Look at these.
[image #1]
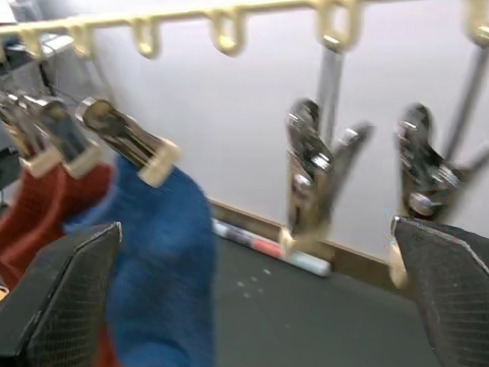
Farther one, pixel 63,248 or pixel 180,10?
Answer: pixel 180,10
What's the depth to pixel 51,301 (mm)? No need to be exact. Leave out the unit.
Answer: 65
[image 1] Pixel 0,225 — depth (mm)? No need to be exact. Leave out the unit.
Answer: 224
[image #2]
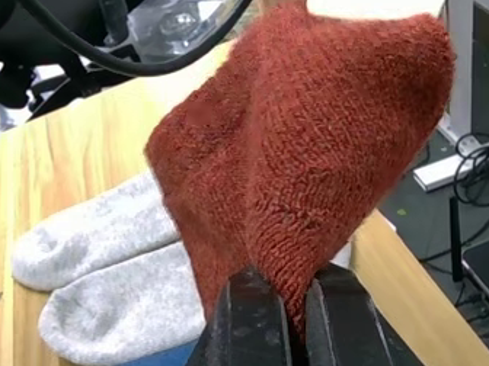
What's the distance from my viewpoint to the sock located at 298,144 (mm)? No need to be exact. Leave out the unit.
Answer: 88
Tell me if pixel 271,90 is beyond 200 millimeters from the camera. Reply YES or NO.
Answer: NO
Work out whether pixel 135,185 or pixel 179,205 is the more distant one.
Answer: pixel 135,185
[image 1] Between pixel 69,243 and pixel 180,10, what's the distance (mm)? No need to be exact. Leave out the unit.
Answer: 97
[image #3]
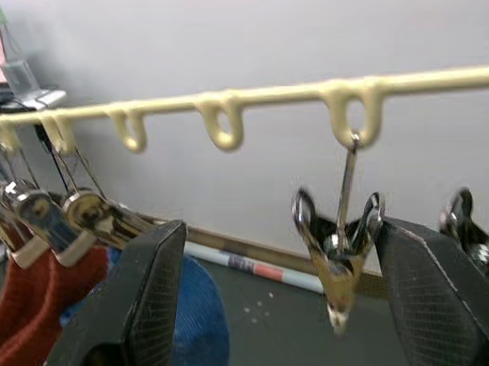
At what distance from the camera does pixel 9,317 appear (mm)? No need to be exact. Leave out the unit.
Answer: 196
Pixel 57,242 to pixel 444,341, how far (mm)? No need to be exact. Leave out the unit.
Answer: 173
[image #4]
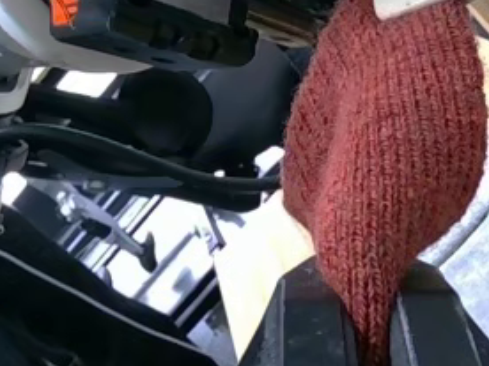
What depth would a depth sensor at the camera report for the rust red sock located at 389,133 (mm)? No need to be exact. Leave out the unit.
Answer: 81
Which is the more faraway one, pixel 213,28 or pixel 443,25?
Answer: pixel 213,28
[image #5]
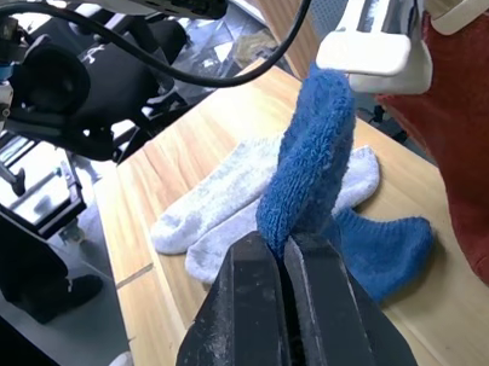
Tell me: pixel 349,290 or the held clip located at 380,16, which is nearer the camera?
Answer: pixel 349,290
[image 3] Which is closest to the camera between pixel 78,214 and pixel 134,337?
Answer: pixel 134,337
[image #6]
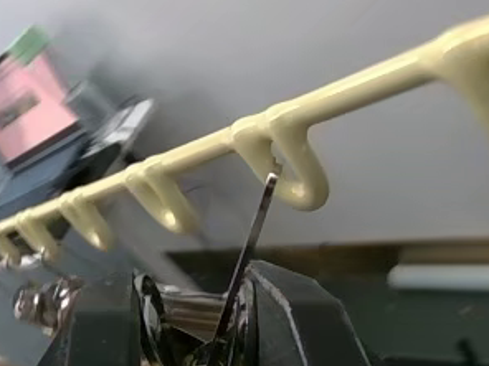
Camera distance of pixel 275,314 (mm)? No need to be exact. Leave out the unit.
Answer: 88
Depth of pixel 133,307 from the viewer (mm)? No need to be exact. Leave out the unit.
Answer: 82
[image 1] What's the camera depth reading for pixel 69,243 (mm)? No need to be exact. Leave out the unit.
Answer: 80
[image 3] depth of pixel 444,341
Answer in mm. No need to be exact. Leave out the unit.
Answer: 66
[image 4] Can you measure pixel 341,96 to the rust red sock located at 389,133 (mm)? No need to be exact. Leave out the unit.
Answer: 14
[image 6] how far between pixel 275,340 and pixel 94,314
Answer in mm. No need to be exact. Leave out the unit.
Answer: 24
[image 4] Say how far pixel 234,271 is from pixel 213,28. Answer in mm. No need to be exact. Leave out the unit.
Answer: 485
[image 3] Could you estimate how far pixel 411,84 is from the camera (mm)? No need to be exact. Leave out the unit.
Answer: 84
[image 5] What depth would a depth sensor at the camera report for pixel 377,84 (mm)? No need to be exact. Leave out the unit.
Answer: 121
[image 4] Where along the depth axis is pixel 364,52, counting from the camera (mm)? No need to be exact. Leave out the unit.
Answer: 93
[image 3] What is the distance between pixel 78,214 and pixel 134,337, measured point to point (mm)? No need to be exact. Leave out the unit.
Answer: 89
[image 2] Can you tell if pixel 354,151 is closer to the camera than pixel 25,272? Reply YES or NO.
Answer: YES
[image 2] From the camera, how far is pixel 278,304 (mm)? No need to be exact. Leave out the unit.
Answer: 79
